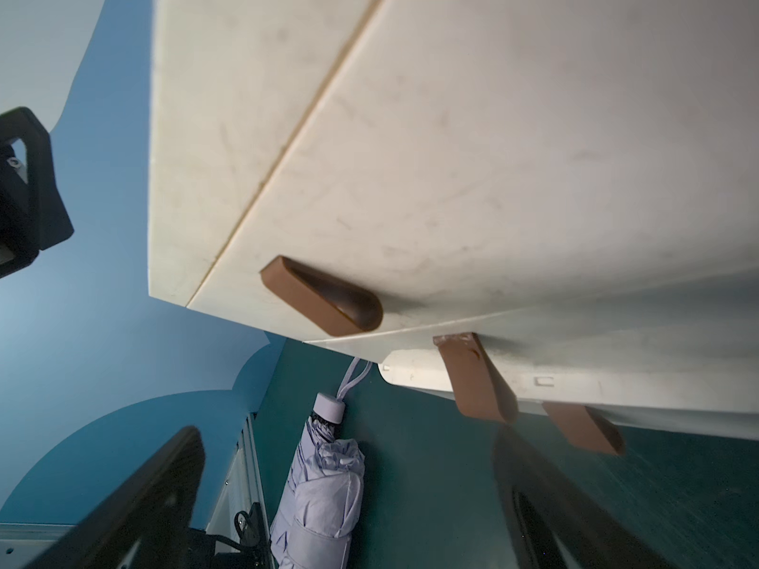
Query: If I wanted my jaws lined up with the umbrella, how far would I slide sideways? [m]
Result: left: 0.021 m
Query: To line the tool tip up with the umbrella, do you move up or down in the image?
Result: down
Query: How far away along the pointing direction is the umbrella from the gripper fingertips? [m]
Result: 0.118 m
